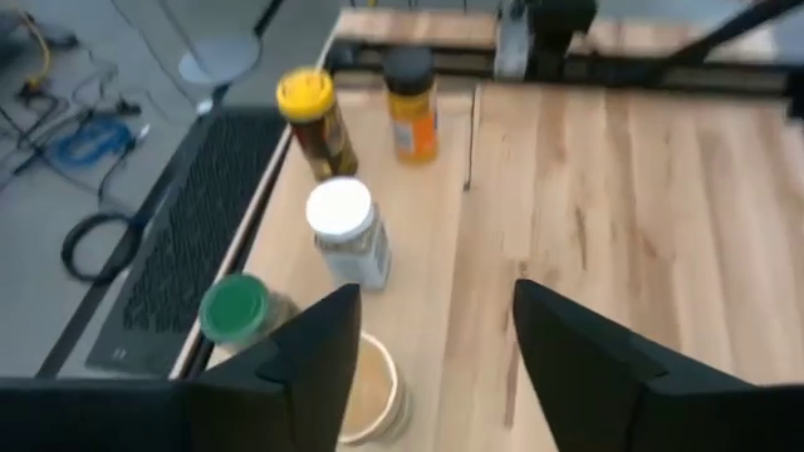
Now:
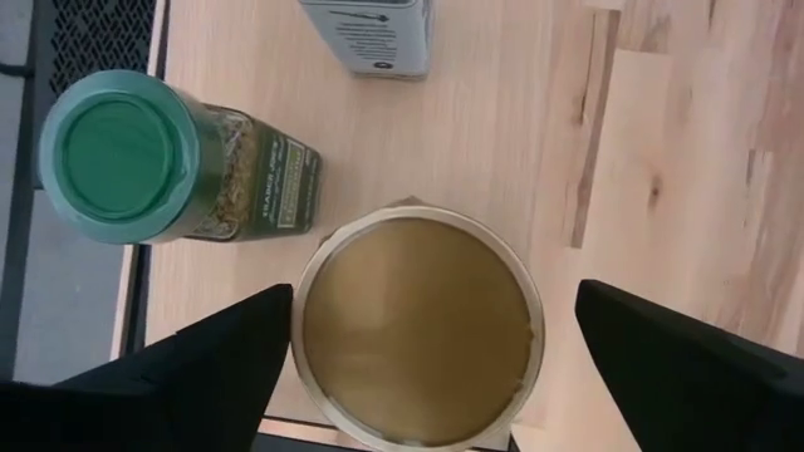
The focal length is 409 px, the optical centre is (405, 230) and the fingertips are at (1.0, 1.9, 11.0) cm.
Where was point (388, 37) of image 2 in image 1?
[358, 269]
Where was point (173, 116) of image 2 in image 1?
[261, 293]
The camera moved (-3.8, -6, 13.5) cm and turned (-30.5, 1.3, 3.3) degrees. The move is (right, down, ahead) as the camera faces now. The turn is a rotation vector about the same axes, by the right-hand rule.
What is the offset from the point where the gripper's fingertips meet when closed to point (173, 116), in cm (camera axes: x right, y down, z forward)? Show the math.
In image 1: (261, 293)
Lens distortion: small
Without the rotation = (261, 293) rotated by (30.5, -1.3, -3.3) degrees = (239, 76)
Parallax in x = 239 - 173 = 66 px
Pixels from centre = 239 - 405 = -166 px
Depth = (focal length · move right - pixels from centre · move ahead) / parallax = (409 · (-3.8) - (-166) · 13.5) / 66 = (-1554.2 - (-2241)) / 66 = 686.8 / 66 = 10.4 cm
Right of the camera = (x - centre x) · depth / focal length = (173 - 405) · 10.4 / 409 = -5.9 cm
Down from the camera = (y - centre y) · depth / focal length = (116 - 230) · 10.4 / 409 = -2.9 cm
Offset = (right, down, depth) - fingertips = (-5.9, -2.9, 10.4) - (1.0, 1.9, 11.0) = (-6.9, -4.8, -0.6) cm
Between the fingers? no
